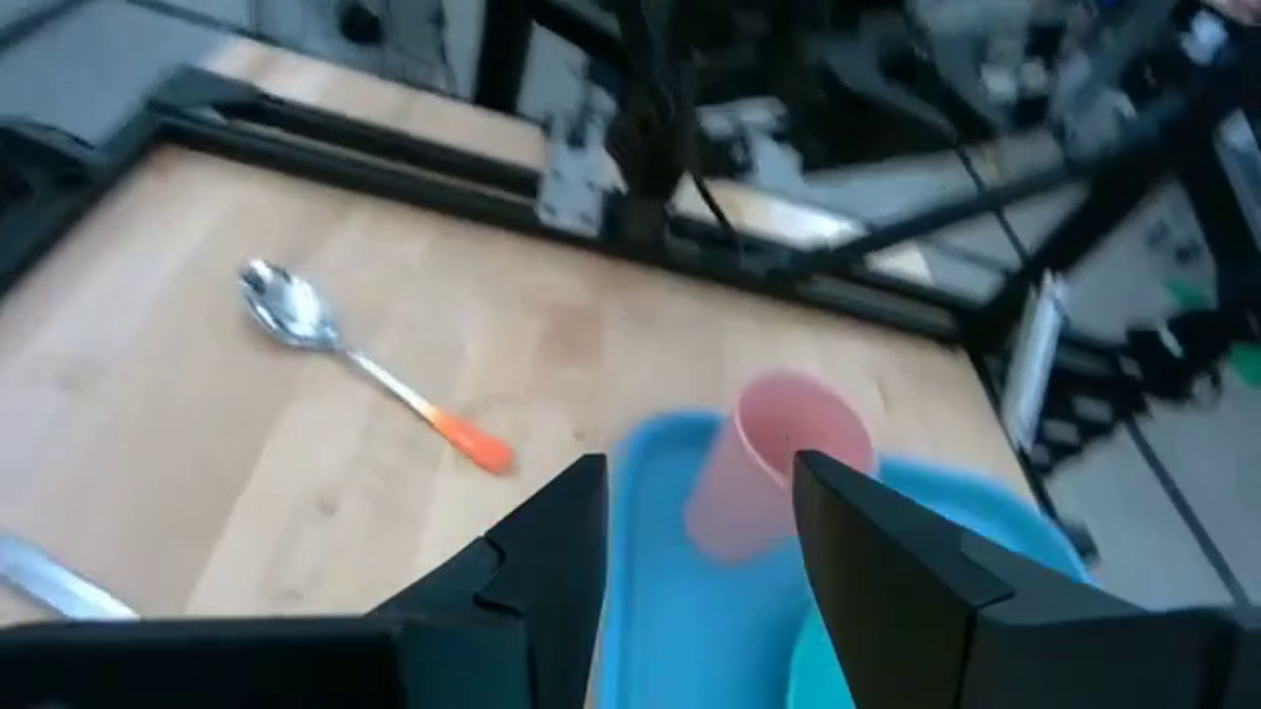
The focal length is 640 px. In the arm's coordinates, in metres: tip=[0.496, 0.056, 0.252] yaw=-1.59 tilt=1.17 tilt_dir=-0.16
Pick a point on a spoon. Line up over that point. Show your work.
Spoon: at (290, 312)
Spot straight below the gripper: below the picture
Error right in the picture ≈ -0.166 m
Error up in the picture ≈ 0.244 m
Picture right, in the arm's axes = (cos(yaw), sin(yaw)) = (cos(-1.59), sin(-1.59)) = (-0.019, -1.000)
Picture up, in the arm's axes = (-sin(yaw), cos(yaw)) = (1.000, -0.019)
Move = error right × picture right + error up × picture up = -0.166 × (-0.019, -1.000) + 0.244 × (1.000, -0.019) = (0.247, 0.161) m
Goal = tip + move = (0.496, 0.056) + (0.247, 0.161) = (0.743, 0.217) m
Length of the move = √(0.247² + 0.161²) = 0.295 m
Lined up to begin with (within 0.02 m)? 0.295 ≥ 0.02, so no
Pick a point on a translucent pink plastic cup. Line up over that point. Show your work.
Translucent pink plastic cup: at (791, 416)
Spot straight below the gripper: below the picture
Error right in the picture ≈ 0.131 m
Error up in the picture ≈ 0.170 m
Picture right, in the arm's axes = (cos(yaw), sin(yaw)) = (cos(-1.59), sin(-1.59)) = (-0.019, -1.000)
Picture up, in the arm's axes = (-sin(yaw), cos(yaw)) = (1.000, -0.019)
Move = error right × picture right + error up × picture up = 0.131 × (-0.019, -1.000) + 0.170 × (1.000, -0.019) = (0.168, -0.134) m
Goal = tip + move = (0.496, 0.056) + (0.168, -0.134) = (0.664, -0.078) m
Length of the move = √(0.168² + (-0.134)²) = 0.215 m
Lined up to begin with (within 0.02 m)? 0.215 ≥ 0.02, so no
